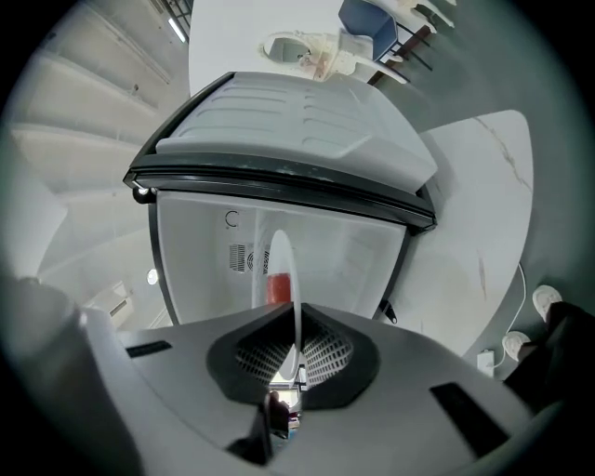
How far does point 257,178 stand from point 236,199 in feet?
0.20

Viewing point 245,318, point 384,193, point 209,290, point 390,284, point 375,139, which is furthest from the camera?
point 209,290

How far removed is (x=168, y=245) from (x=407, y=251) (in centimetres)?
46.2

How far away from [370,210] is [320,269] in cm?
32.5

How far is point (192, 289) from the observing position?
268 millimetres

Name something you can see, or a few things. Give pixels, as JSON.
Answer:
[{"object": "plate", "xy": [282, 266]}, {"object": "meat", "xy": [277, 286]}]

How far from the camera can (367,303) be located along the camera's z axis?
294 mm

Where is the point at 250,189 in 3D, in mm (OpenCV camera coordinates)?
(-51, -50, 143)

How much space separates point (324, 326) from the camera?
0.232 ft

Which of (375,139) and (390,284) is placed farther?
(390,284)

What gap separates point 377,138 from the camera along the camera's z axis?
0.12 metres

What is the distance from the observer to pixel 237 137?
13.7cm

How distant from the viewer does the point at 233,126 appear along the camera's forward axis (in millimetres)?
145

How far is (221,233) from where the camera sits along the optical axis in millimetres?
384

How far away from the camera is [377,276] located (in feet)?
0.91

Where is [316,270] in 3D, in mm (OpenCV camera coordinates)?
(63, 117, 459)

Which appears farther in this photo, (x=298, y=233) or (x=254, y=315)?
(x=298, y=233)

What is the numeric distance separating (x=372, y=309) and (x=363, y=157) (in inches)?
12.10
